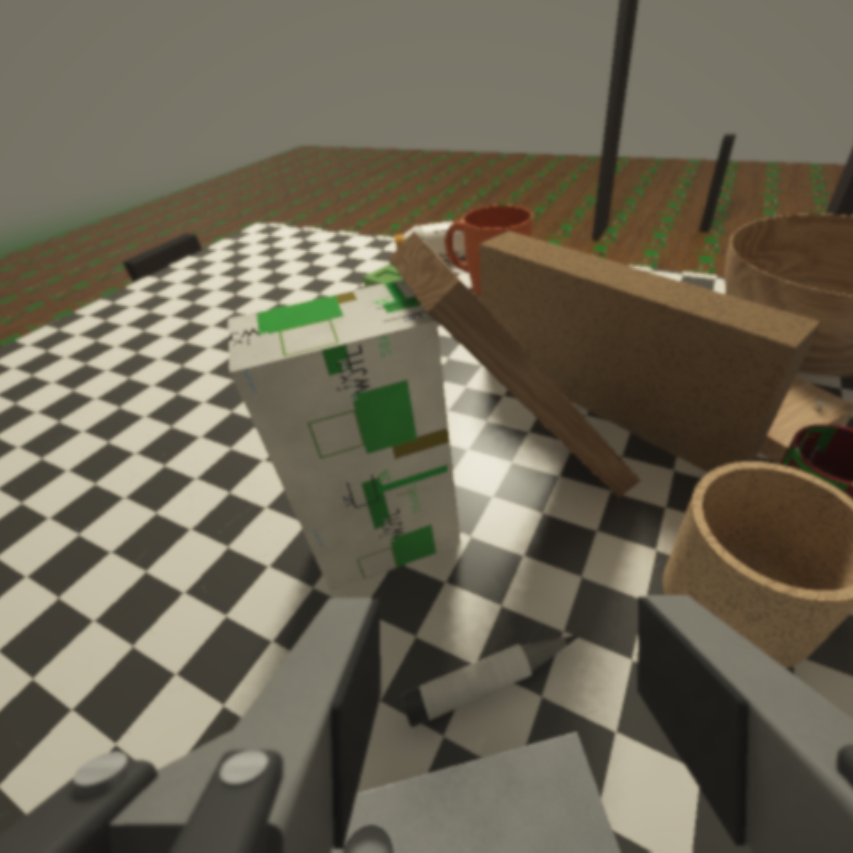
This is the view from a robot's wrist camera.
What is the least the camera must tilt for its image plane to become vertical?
41 deg
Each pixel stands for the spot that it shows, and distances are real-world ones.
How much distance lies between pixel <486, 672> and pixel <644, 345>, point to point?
23 centimetres
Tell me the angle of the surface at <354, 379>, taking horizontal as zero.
90 deg
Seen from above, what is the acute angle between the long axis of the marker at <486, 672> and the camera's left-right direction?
18 deg
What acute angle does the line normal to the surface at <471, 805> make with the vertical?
0 deg
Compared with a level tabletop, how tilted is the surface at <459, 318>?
90 deg
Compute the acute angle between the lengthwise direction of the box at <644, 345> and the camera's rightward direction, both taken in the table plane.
50 deg
